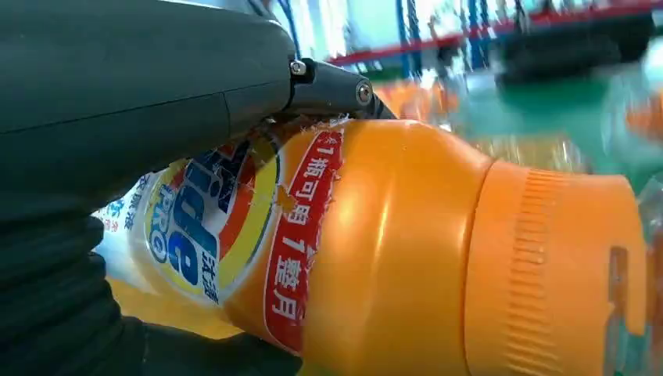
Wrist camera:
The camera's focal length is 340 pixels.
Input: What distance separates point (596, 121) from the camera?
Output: 36.9 centimetres
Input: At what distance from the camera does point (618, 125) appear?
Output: 25.5 centimetres
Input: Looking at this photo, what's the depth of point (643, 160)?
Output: 24.1 centimetres
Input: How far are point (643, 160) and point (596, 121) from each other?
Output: 15.5 centimetres
